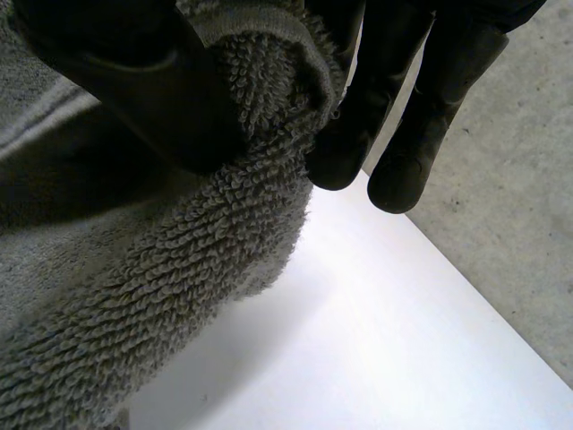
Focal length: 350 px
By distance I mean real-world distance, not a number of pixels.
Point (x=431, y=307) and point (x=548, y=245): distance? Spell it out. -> nine inches
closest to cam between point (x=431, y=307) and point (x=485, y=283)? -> point (x=431, y=307)
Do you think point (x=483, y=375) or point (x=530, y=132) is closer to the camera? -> point (x=483, y=375)
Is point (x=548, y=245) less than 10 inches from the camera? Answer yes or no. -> no
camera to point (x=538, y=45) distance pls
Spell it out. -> twenty inches
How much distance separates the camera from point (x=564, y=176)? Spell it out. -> twenty inches
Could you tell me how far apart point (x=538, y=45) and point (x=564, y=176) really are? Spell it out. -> seven inches
